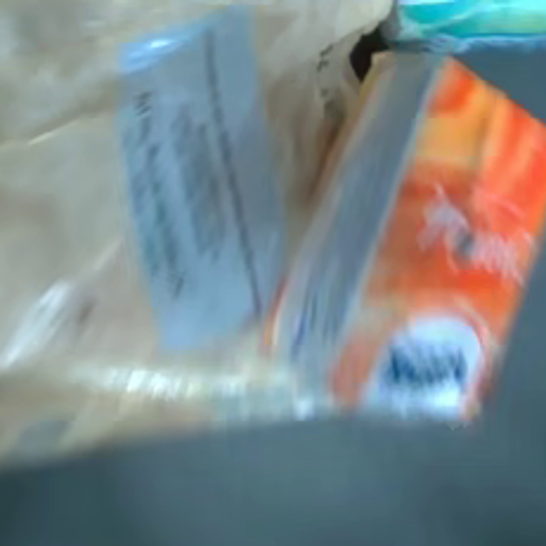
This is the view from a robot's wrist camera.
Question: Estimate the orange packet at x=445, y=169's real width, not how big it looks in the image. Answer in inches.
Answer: 1.9 inches

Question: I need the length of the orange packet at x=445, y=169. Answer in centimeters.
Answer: 7.8 centimeters

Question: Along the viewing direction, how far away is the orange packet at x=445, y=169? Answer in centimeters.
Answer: 16.7 centimeters

